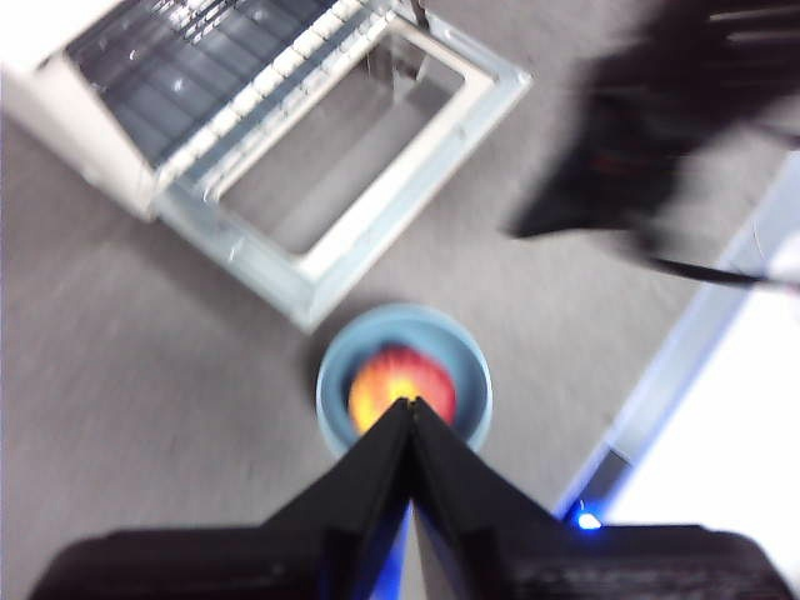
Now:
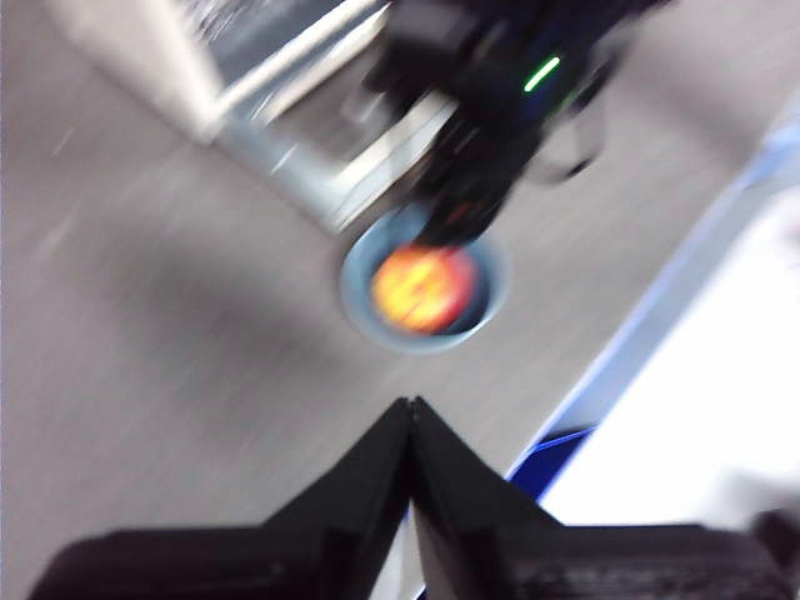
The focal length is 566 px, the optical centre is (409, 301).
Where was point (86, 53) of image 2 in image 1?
out of view
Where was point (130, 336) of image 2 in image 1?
[77, 463]
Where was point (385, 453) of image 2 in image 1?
on the gripper
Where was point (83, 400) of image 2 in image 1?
[32, 544]
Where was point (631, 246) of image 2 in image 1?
[629, 314]
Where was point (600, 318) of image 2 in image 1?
[598, 402]
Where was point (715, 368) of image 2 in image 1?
[723, 453]
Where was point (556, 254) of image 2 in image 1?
[548, 328]
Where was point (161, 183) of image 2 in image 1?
[97, 269]
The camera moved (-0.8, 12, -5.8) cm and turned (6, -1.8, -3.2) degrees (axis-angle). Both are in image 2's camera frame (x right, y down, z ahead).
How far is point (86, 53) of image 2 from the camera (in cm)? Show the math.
Match in image 1: out of view, so can't triangulate
Depth by eye ≈ 59.4 cm
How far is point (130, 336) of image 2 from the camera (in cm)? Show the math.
Match in image 1: (77, 463)
Lens distortion: small
Corrected for the turn = (77, 463) rotated by (-6, 1.8, 3.2) degrees = (79, 507)
Shift in y = 507 - 336 = 171 px
Pixels from centre = 507 - 301 = 206 px
Depth = (focal length × move down - pixels from centre × move ahead) / shift = (566 × 12 - 206 × (-5.8)) / 171 = (6792 - (-1194.8)) / 171 = 7986.8 / 171 = 46.7 cm
